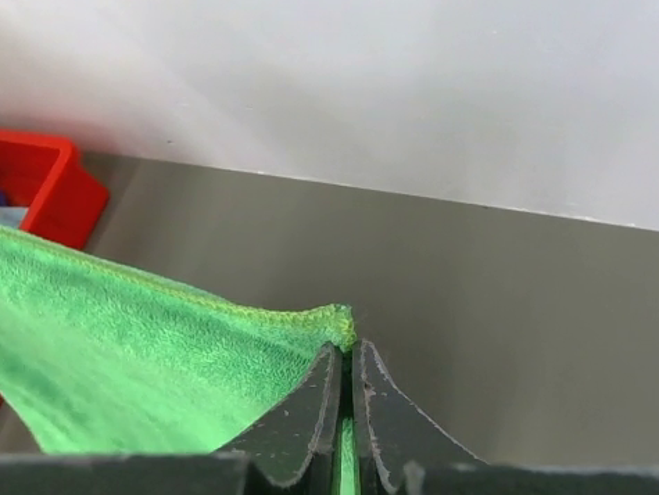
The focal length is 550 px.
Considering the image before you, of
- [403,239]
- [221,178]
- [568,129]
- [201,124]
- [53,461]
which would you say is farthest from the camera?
[221,178]

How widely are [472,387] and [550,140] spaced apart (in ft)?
0.585

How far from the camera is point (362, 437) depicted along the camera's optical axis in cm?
8.4

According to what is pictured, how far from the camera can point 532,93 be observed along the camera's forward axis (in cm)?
31.4

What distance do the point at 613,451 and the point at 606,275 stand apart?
125 mm

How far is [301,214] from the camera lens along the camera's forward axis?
1.651 ft

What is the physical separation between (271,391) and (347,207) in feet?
1.133

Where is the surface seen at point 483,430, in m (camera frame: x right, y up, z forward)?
(0.108, -0.128, 0.367)

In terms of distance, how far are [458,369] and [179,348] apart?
27.0 cm

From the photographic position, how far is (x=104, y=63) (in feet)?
1.498

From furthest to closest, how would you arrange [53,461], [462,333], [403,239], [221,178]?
[221,178] > [403,239] > [462,333] > [53,461]

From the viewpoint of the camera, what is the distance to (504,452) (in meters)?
0.356

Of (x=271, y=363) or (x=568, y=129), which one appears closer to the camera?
(x=271, y=363)

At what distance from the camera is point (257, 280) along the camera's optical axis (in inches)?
19.17

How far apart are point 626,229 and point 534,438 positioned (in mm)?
172

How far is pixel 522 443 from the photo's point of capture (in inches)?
13.96

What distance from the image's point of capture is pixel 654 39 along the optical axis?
25.2 centimetres

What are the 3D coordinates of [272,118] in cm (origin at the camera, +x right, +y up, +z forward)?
(-4.4, 10.2, 44.2)

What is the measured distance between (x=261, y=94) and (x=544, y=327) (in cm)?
27.1

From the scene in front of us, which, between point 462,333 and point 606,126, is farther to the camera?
point 462,333

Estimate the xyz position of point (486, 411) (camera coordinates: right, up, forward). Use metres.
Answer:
(0.111, -0.116, 0.372)

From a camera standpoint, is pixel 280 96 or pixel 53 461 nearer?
pixel 53 461

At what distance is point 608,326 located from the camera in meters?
0.369
